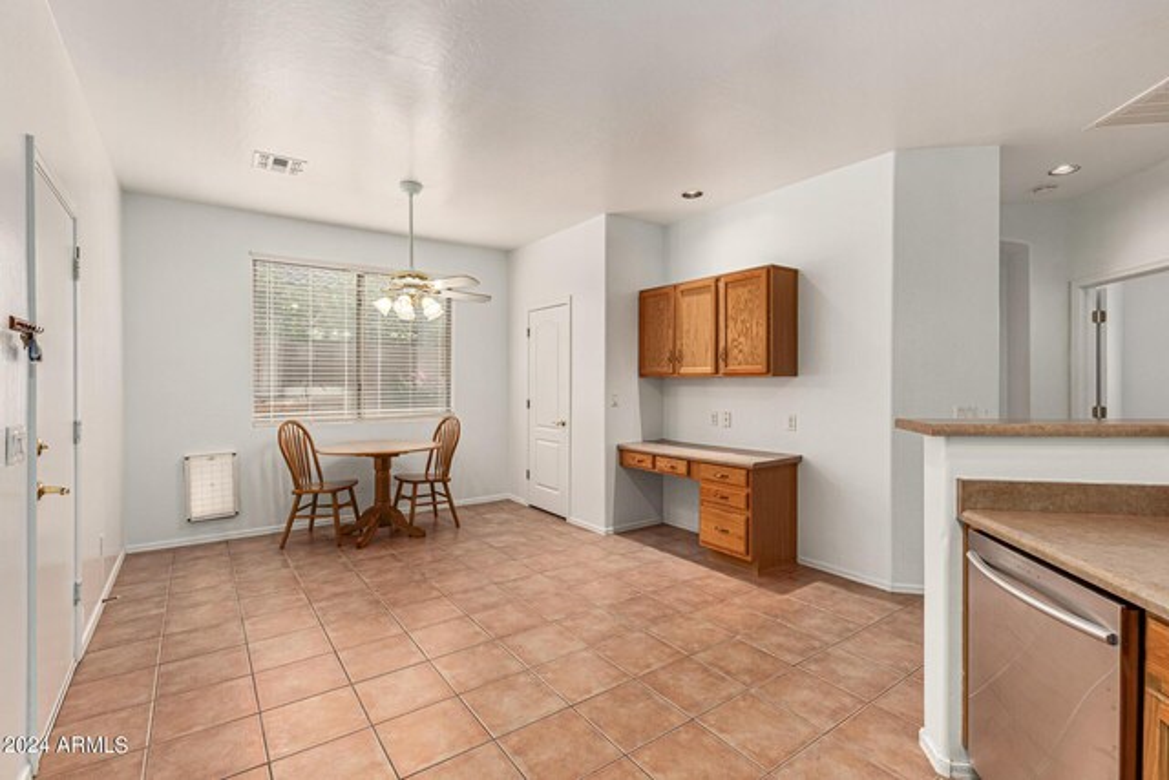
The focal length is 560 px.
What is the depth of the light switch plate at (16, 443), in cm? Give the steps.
Opposite edges: (15, 425), (14, 465)
Physical span ≈ 12.3 cm
Span in the image = √((15 − 14)² + (465 − 425)²) = 40 px
Distance from the camera = focal length × physical span ÷ span in the image = 560 × 12.3 ÷ 40 = 172.2 cm
